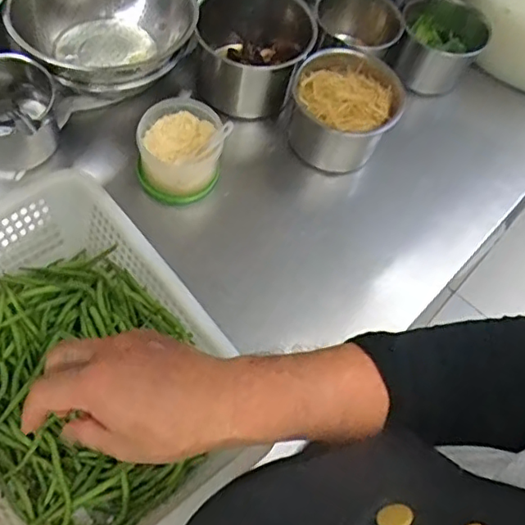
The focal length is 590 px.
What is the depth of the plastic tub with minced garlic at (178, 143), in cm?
71.0
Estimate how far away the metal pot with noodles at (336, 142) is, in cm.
74.7
